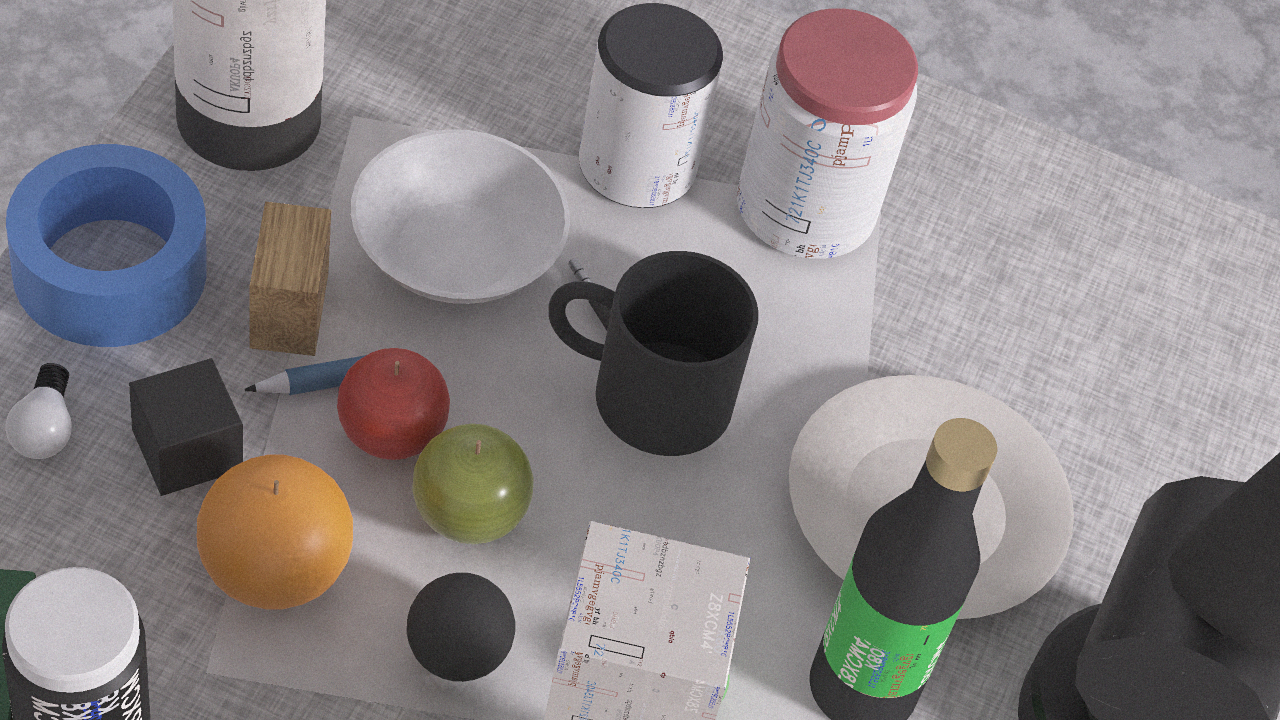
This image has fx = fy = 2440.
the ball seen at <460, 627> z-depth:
1.24 m
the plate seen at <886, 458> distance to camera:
1.40 m
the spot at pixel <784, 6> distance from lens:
2.78 m
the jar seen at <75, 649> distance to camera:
1.13 m
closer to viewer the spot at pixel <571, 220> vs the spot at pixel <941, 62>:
the spot at pixel <571, 220>
